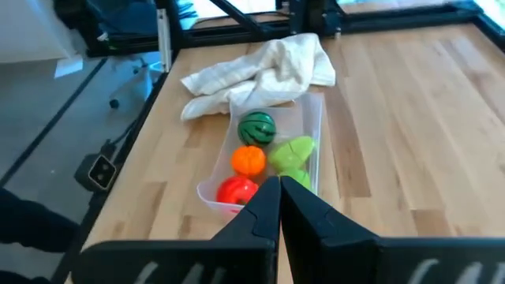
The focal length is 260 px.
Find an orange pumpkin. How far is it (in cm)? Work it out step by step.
Position in the image: (248, 158)
Opposite edges: (231, 161), (265, 161)
Apparent span = 265 − 231 = 34 px
Actual span ≈ 4.9 cm
Distance = focal length × actual span / apparent span = 260 × 4.9 / 34 = 37.5 cm
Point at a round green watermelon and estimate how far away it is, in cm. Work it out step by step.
Position in the image: (256, 125)
Opposite edges: (237, 129), (275, 129)
Apparent span = 275 − 237 = 38 px
Actual span ≈ 5.9 cm
Distance = focal length × actual span / apparent span = 260 × 5.9 / 38 = 40.4 cm
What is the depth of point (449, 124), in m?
0.412
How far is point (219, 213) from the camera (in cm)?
36.2
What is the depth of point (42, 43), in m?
2.555
